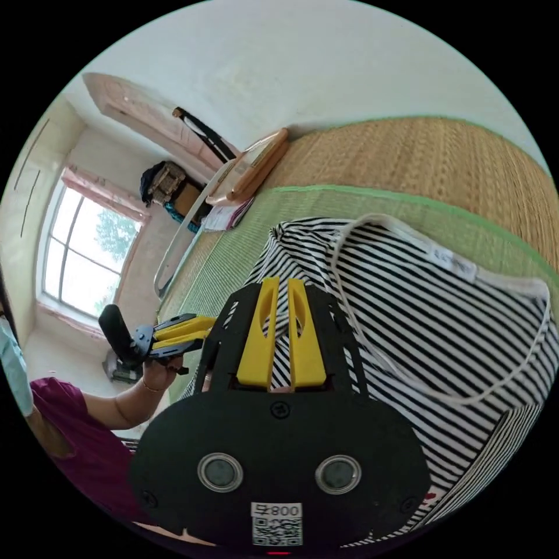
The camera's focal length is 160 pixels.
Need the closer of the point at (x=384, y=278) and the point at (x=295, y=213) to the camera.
The point at (x=384, y=278).
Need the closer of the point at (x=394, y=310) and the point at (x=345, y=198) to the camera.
The point at (x=394, y=310).
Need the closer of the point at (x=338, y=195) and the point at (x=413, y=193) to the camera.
The point at (x=413, y=193).
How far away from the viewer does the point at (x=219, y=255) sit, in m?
0.533 m.
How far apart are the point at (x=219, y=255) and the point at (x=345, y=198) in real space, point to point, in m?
0.430 m.
